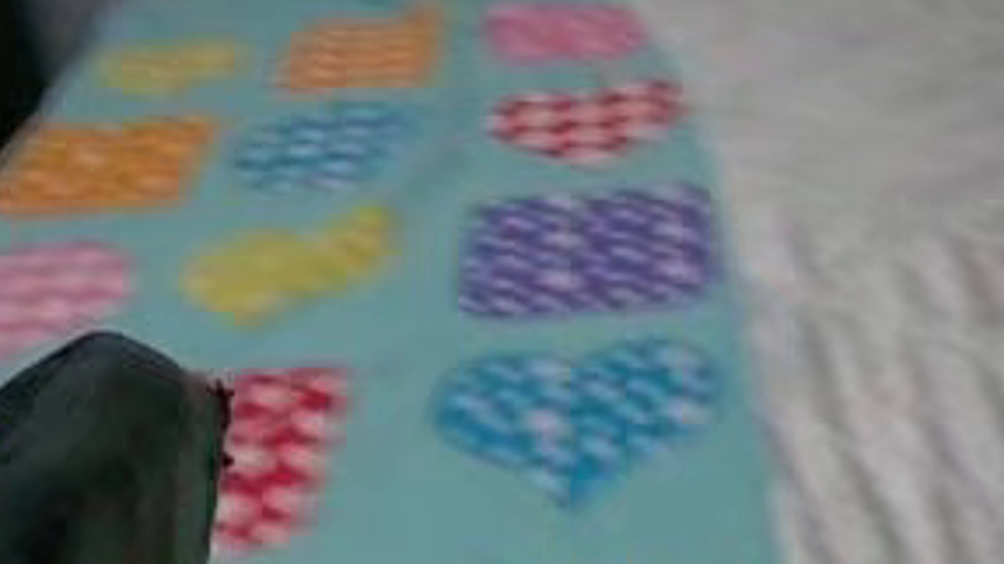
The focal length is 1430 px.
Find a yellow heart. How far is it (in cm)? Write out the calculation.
Pixel: (271, 271)
Endpoints: (192, 302), (394, 221)
Size in the image = √((394 - 192)² + (302 - 221)²) = 218 px
True size ≈ 12.1 cm
Distance = focal length · true size / size in the image = 1430 · 12.1 / 218 = 79.4 cm
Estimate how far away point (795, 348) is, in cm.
64.9
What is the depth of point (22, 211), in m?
0.86
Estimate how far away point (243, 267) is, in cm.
77.0
